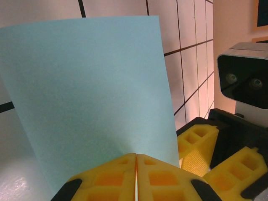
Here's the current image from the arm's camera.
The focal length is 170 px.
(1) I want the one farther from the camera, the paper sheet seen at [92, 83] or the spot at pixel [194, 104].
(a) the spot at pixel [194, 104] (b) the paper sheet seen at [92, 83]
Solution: a
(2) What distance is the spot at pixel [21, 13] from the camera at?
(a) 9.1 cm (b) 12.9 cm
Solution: a
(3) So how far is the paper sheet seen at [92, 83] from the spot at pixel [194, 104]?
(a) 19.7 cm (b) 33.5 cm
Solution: b
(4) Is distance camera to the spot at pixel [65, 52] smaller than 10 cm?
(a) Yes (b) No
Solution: a
